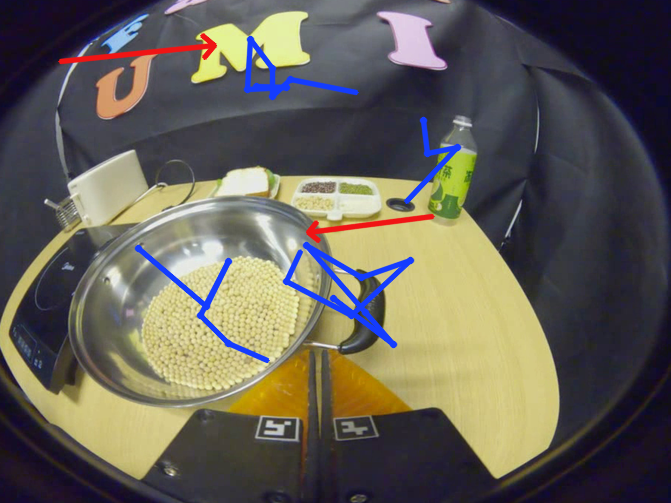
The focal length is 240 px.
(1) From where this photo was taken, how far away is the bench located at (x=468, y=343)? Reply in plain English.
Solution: 7.7 inches.
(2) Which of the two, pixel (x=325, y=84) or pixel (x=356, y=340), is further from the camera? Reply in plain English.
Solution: It's pixel (x=325, y=84).
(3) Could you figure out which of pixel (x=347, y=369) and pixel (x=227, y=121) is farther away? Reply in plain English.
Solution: I'd go with pixel (x=227, y=121).
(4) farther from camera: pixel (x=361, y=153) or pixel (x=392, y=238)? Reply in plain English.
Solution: It would be pixel (x=361, y=153).
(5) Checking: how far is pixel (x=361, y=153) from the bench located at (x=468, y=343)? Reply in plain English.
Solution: Estimated: 23.5 inches.
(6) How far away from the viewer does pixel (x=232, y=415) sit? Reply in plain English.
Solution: It's 2.4 inches away.
